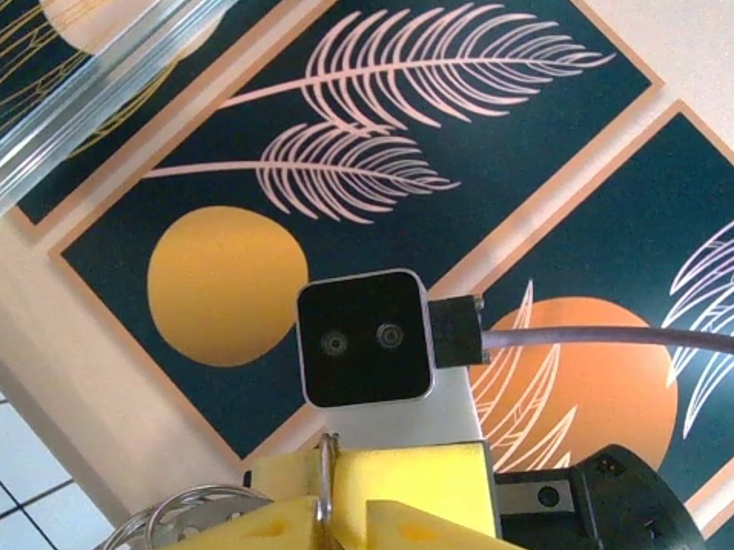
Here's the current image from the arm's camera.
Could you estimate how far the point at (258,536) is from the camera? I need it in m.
~0.075 meters

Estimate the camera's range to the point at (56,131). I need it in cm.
~65.3 centimeters

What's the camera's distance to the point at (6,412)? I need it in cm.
~54.2 centimeters

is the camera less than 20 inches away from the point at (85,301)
no

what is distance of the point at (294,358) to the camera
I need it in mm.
~657 millimeters

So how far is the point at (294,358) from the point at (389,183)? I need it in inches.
~8.6 inches

